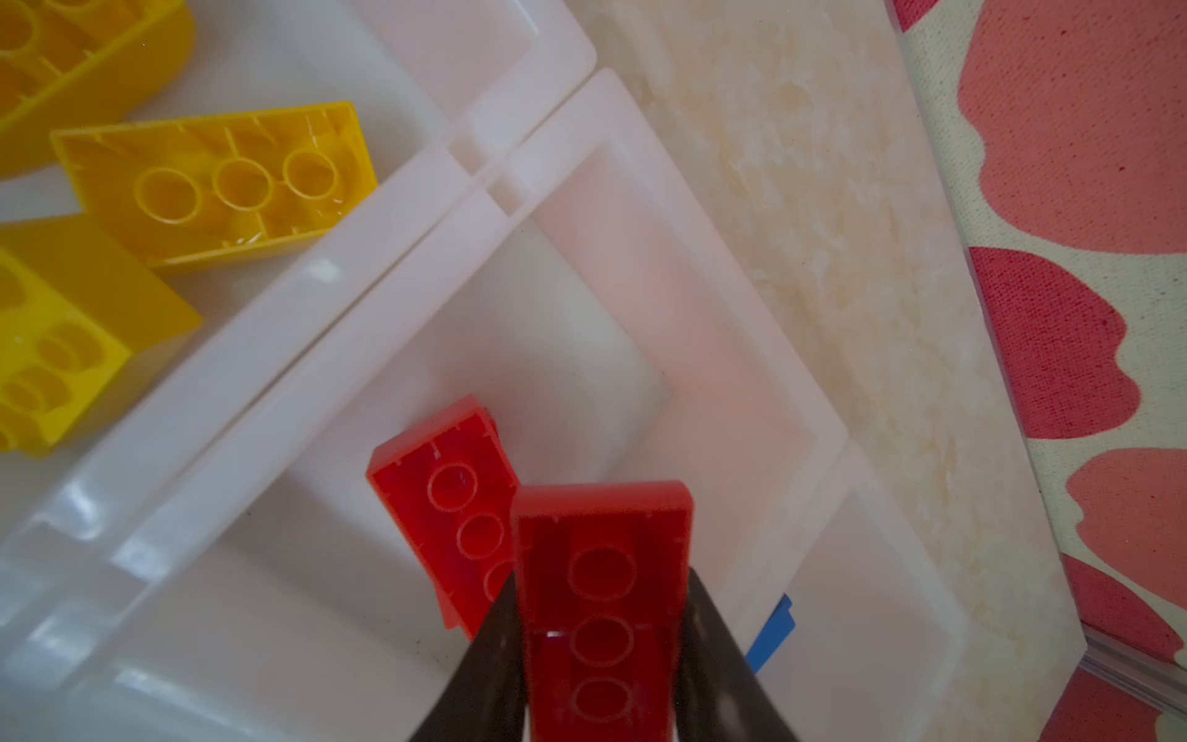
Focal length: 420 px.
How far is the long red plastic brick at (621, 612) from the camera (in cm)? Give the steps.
Real span ≈ 2.9 cm
Opposite edges: (520, 612), (682, 612)
Apparent span = 682 − 520 = 162 px
Depth = focal length × real span ÷ apparent span = 420 × 2.9 ÷ 162 = 7.5 cm
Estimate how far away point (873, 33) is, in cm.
22.7
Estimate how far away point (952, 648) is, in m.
0.167
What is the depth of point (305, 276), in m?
0.071
